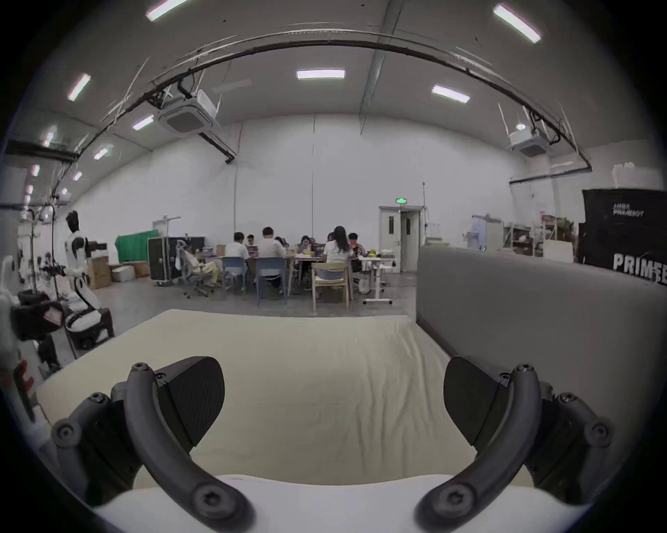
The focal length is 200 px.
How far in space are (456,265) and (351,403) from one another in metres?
0.72

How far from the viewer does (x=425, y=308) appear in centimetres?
111.1

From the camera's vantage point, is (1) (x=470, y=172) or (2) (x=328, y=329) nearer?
(2) (x=328, y=329)

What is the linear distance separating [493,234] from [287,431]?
9159 millimetres

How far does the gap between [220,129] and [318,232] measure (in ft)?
17.99

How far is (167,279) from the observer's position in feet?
13.24

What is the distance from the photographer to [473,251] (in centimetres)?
67.9

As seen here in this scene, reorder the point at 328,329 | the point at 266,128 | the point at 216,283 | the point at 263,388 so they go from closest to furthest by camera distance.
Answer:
the point at 263,388 < the point at 328,329 < the point at 216,283 < the point at 266,128

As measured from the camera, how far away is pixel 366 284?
3.90 meters

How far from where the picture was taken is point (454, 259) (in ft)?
2.64

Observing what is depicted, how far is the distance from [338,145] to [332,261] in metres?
4.70

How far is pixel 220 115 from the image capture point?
15.345ft

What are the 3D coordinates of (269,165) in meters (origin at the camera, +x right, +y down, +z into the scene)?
(-2.073, -3.304, 5.656)

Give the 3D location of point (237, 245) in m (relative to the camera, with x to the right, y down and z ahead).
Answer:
(-1.738, -0.390, 3.319)

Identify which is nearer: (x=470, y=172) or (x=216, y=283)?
(x=216, y=283)

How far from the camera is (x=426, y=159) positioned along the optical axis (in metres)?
5.77

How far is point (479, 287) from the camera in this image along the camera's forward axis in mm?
618

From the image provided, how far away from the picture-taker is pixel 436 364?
2.413 feet

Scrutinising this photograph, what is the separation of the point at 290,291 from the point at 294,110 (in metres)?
5.87

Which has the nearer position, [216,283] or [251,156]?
[216,283]

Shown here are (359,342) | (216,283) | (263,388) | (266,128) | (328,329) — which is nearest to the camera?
(263,388)

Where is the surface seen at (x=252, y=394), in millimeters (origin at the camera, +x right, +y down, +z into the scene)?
(-297, 465, 586)

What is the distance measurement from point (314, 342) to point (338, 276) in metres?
2.07
